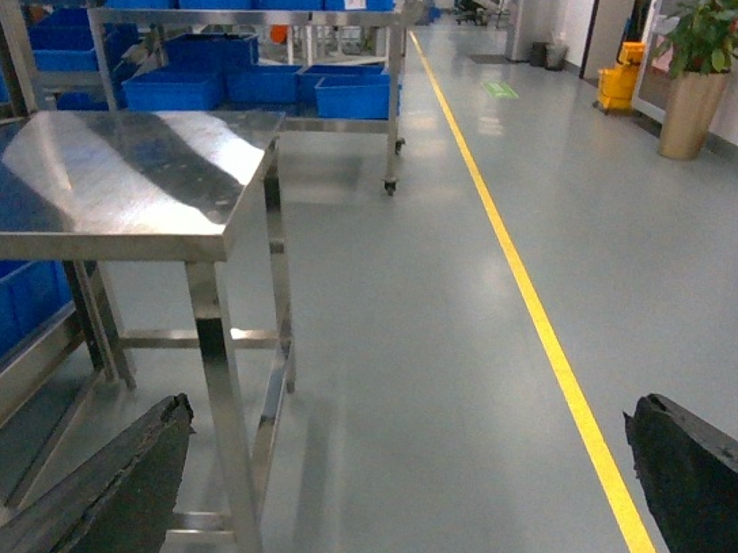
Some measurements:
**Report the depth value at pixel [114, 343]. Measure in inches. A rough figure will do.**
58 inches

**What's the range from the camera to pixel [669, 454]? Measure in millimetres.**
90 millimetres

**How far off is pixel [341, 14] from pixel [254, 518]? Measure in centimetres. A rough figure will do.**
238 centimetres

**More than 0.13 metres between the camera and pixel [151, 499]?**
No

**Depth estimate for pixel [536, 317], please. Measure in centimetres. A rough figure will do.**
195 centimetres

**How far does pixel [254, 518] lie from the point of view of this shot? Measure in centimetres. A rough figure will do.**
96 centimetres

